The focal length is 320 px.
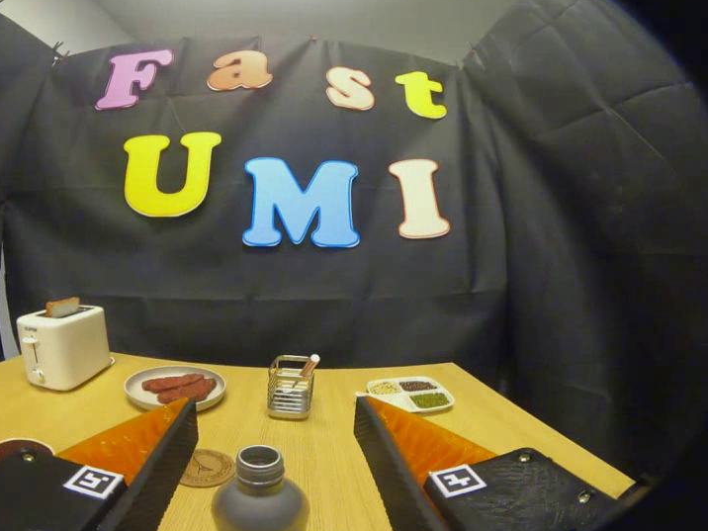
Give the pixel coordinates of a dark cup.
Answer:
(17, 444)

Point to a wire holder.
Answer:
[291, 387]

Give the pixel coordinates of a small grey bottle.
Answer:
(259, 512)

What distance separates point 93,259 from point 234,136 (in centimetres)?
61.8

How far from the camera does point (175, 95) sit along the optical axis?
820mm

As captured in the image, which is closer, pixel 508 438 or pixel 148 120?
pixel 508 438

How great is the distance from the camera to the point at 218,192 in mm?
832

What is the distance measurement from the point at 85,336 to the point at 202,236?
0.444 m

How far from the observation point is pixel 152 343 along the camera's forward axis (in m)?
0.769

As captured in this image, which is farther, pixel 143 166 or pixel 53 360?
pixel 143 166

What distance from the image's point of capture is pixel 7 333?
64.4cm

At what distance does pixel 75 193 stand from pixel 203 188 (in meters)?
0.463

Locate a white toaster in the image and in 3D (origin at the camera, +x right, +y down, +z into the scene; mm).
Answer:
[63,346], at (-527, 175, 403)

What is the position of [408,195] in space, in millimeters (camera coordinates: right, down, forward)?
(167, -233, 926)

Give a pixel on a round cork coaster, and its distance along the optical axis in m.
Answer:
(208, 468), 0.287 m

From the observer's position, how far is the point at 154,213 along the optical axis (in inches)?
31.21

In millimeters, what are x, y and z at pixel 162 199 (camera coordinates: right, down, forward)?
(-540, -229, 799)

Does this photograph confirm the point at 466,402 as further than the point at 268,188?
No

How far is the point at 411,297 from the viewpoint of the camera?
0.893 meters

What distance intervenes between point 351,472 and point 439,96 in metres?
1.224

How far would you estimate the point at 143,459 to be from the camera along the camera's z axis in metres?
0.070

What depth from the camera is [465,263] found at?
0.925 m
